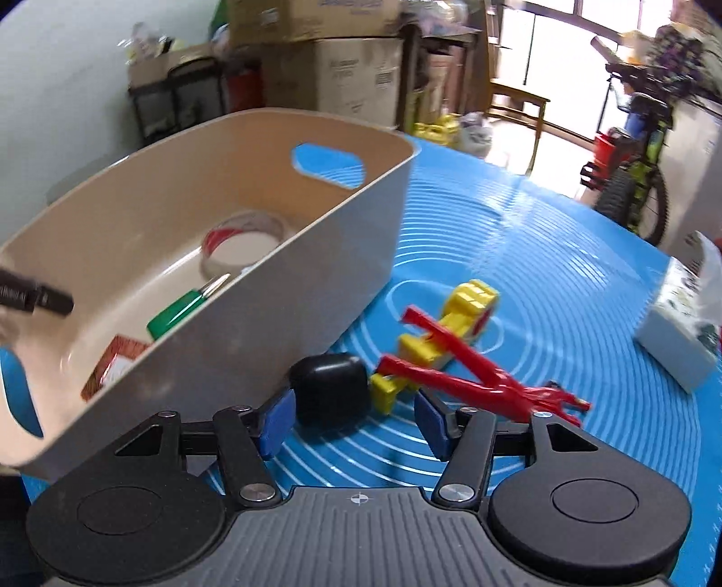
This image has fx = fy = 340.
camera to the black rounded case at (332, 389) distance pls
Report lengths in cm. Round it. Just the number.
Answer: 18
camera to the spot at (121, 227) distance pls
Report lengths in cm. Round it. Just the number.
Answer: 22
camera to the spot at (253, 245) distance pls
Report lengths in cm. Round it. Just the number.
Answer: 30
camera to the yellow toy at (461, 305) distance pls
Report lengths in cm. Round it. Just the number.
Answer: 22
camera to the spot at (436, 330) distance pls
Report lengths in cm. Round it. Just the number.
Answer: 20
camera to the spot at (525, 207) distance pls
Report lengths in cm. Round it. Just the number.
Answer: 38
